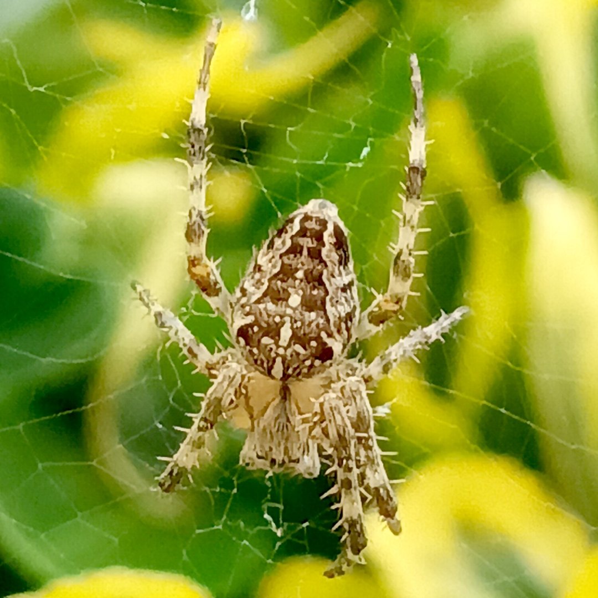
the spider at (x=299, y=337) measured length	25 mm.
the spider at (x=299, y=337) est. width	12 mm.
